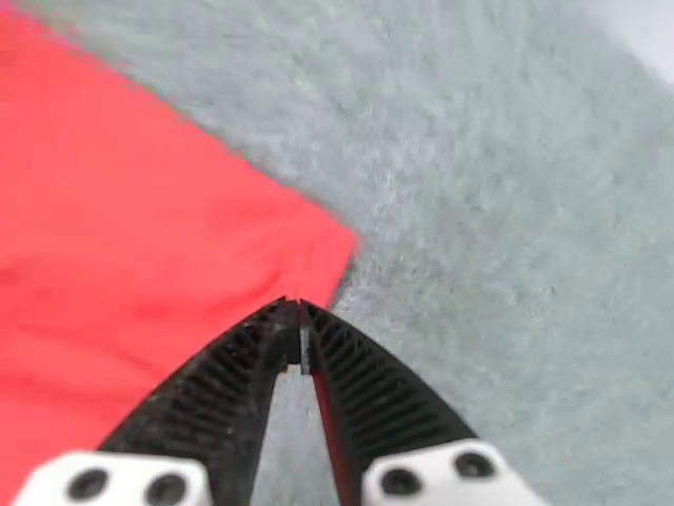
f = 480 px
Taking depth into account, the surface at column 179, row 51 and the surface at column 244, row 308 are 14 centimetres apart.
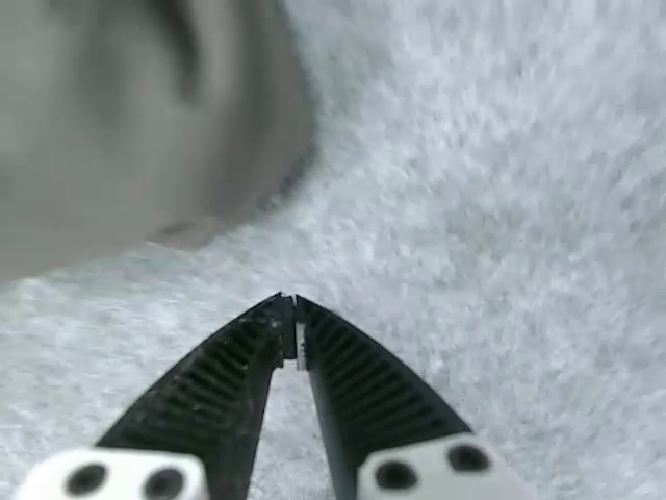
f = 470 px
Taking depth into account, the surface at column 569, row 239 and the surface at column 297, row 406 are 14 centimetres apart.
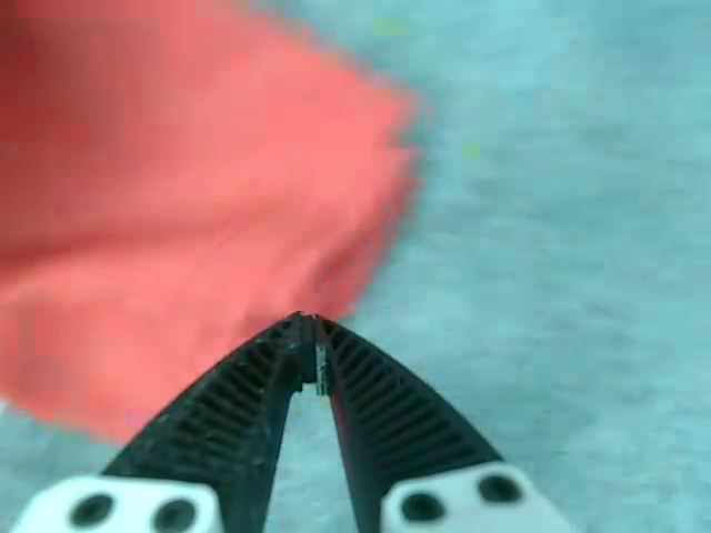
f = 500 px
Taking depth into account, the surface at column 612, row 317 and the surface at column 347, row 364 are 15 centimetres apart.
